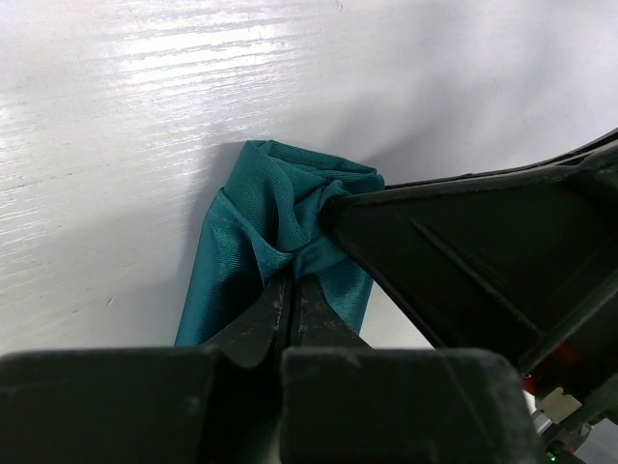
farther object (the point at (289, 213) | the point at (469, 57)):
The point at (469, 57).
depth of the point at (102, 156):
11 centimeters.
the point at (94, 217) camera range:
12 centimeters.
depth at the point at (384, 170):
17 centimeters.
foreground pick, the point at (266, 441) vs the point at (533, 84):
The point at (266, 441).
